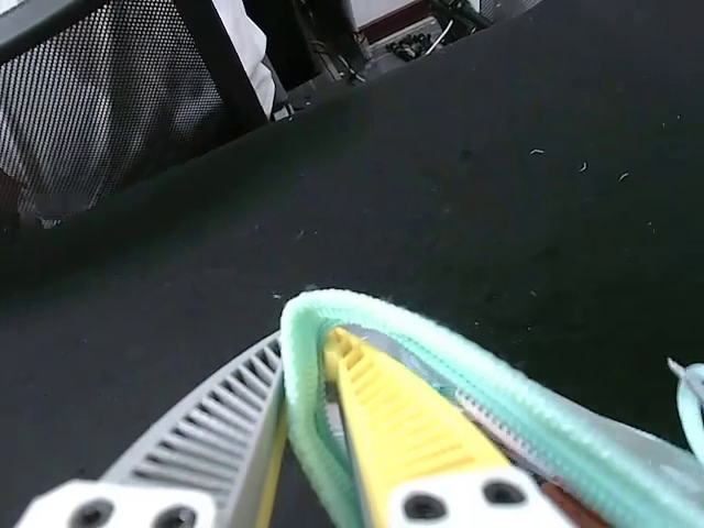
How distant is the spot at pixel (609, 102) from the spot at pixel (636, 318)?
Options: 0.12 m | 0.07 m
0.12 m
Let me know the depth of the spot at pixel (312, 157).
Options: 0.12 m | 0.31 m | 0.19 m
0.31 m
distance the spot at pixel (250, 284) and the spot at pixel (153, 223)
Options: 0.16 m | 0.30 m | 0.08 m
0.08 m
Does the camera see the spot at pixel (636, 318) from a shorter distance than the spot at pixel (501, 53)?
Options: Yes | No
Yes
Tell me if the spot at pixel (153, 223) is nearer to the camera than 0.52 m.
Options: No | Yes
Yes
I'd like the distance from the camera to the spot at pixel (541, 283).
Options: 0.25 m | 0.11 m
0.25 m
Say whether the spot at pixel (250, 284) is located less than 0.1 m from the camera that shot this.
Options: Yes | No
No
